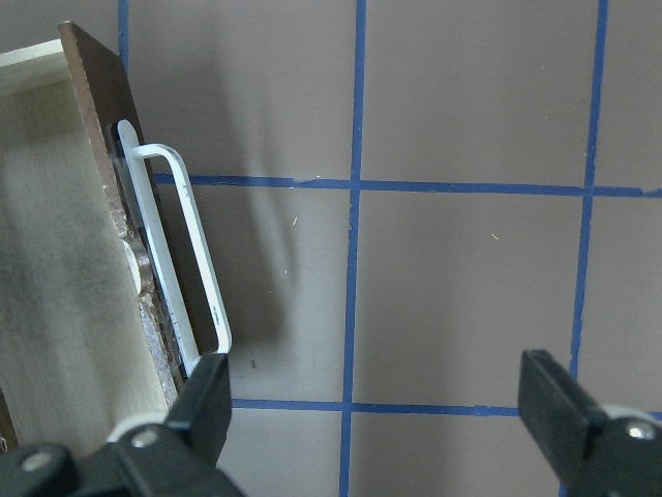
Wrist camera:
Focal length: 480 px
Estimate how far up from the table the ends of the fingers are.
approx. 34.2 centimetres

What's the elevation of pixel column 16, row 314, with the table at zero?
approx. 6.5 centimetres

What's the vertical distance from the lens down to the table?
approx. 49.6 centimetres

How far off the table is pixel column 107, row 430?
approx. 5.9 centimetres

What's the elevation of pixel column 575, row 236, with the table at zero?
approx. 0.0 centimetres

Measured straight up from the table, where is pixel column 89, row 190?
approx. 7.0 centimetres

